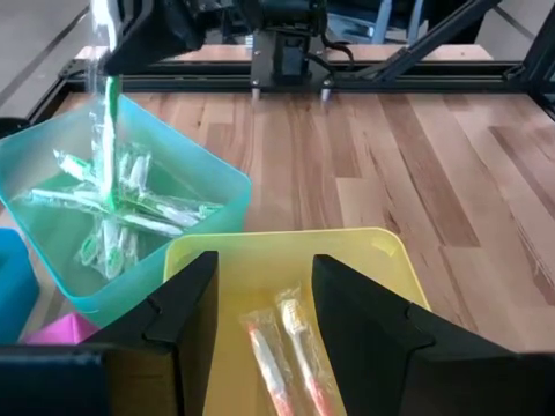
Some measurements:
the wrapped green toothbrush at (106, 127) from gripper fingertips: 26.5 cm
